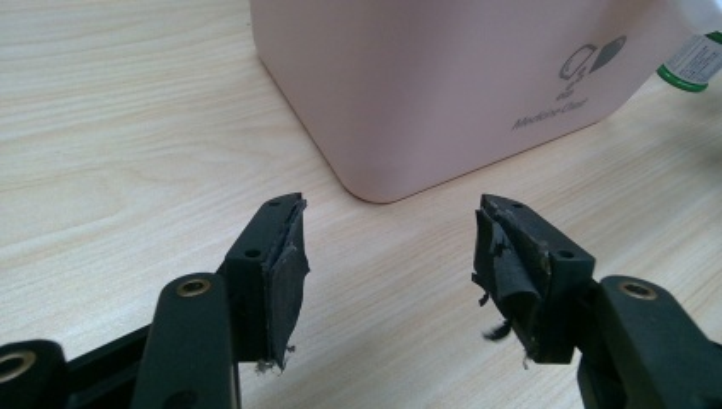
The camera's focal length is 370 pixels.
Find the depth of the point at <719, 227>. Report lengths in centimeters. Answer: 20.7cm
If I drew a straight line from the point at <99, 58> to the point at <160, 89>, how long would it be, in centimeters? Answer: 4.4cm
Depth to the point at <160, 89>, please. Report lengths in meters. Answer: 0.201m
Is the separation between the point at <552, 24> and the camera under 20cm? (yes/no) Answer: Yes
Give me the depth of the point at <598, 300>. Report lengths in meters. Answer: 0.068m
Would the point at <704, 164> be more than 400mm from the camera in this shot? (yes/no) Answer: No
